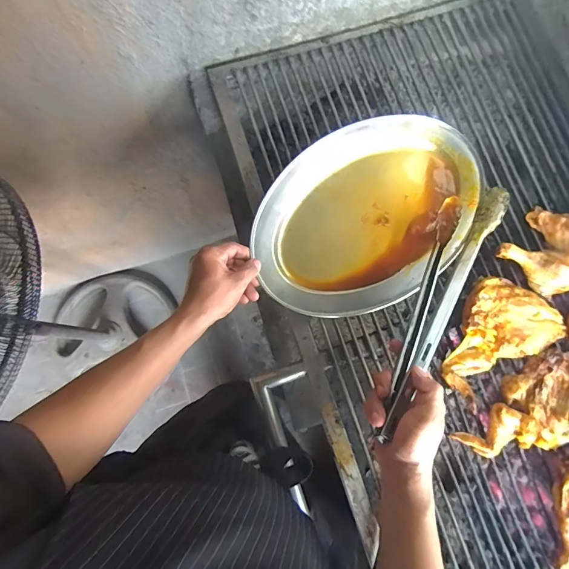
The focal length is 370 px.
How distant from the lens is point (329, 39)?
2.077 ft

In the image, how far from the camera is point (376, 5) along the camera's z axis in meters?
0.614

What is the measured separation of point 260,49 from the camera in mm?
625

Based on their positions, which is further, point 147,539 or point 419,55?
point 419,55

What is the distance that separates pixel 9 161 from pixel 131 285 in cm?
71.6

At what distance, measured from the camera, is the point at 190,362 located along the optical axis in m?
1.321

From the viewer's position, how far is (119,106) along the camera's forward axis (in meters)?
0.663

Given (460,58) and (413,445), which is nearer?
(413,445)

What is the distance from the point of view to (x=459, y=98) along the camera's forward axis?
2.106ft

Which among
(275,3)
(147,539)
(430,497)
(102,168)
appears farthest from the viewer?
(102,168)

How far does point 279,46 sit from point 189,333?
0.507m

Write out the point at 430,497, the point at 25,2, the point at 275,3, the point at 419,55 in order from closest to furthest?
the point at 430,497
the point at 25,2
the point at 275,3
the point at 419,55

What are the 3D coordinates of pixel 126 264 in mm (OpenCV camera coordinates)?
(-550, -70, 1296)

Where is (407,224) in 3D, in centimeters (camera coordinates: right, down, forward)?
(18.8, -9.2, 57.1)

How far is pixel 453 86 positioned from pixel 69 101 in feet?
2.123

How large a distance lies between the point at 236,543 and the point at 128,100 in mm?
683

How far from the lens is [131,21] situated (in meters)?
0.518

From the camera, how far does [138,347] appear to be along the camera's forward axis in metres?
0.414

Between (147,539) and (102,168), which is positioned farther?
(102,168)

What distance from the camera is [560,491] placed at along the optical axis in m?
0.485

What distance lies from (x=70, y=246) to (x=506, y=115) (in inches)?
42.80

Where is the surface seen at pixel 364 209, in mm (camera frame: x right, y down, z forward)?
(122, -115, 571)

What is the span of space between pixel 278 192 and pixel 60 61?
361 mm
